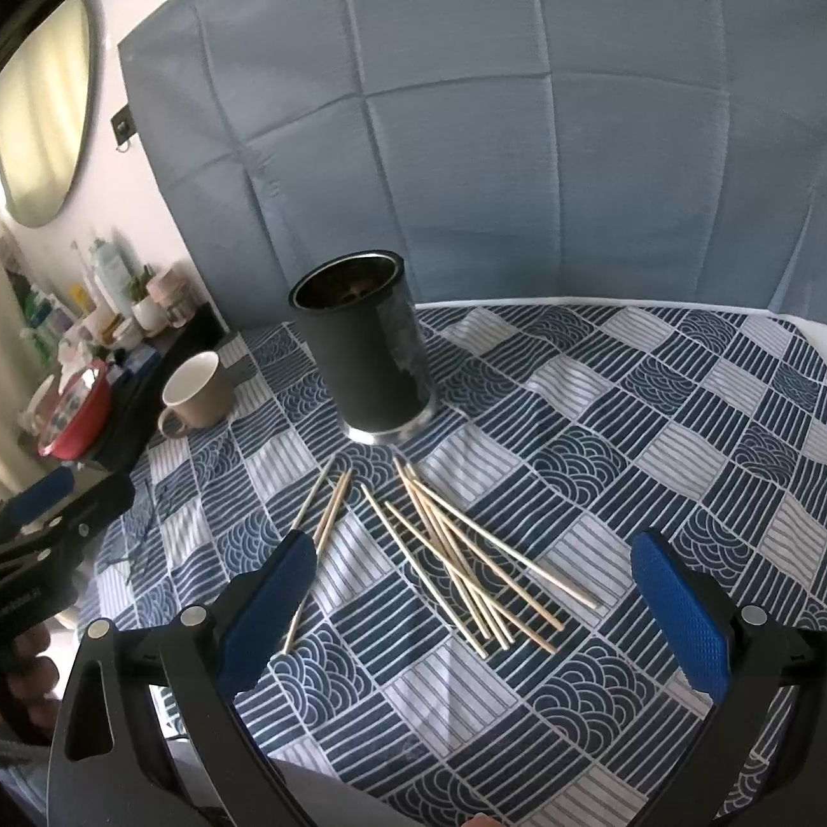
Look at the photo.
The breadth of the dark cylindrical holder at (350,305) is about 10.1 centimetres.
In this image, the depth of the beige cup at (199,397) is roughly 41.5 centimetres.
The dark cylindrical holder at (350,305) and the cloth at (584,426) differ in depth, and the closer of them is the dark cylindrical holder.
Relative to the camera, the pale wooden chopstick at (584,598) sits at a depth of 27.3 centimetres.
